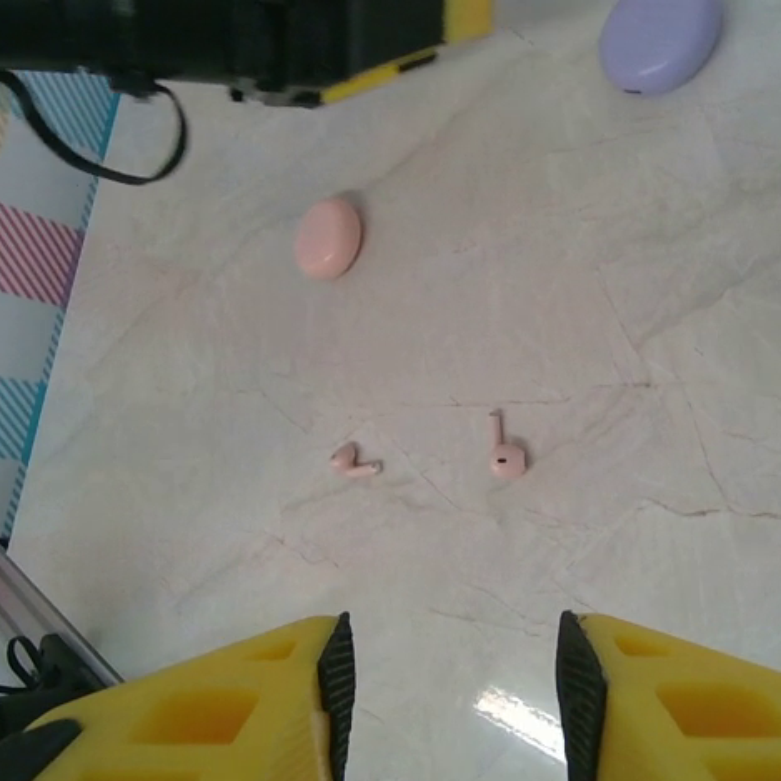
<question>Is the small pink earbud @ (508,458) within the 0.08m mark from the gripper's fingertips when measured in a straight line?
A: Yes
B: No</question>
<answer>B</answer>
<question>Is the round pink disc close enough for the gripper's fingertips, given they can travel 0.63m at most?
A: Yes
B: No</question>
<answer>A</answer>
